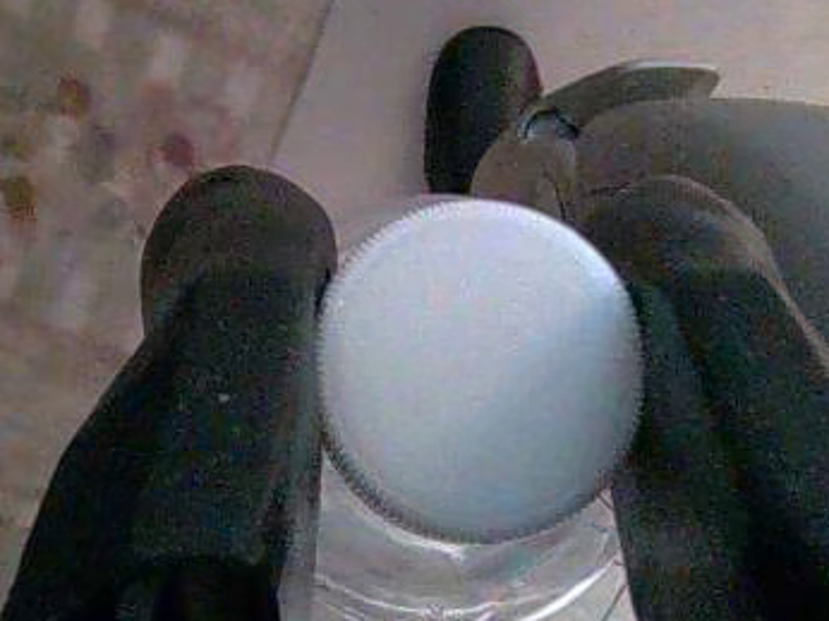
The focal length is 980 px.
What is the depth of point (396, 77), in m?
0.619
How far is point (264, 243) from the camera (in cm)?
8.4
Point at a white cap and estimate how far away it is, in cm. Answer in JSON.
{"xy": [482, 380], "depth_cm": 7.8}
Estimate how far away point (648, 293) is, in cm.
8.0
